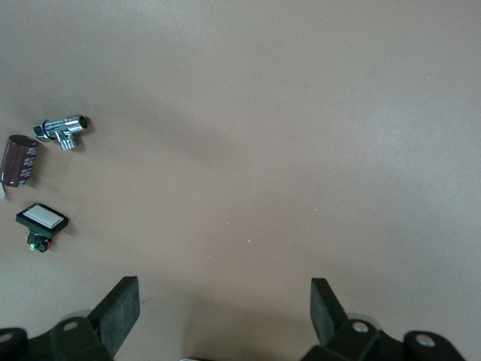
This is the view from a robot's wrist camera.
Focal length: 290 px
[request] How far do I need to slide sideways to line up with the short brown cylinder?
[reply] Left 254 millimetres.
[request] how far in front of the tool tip is the short brown cylinder, along the approach
[reply] 190 millimetres.
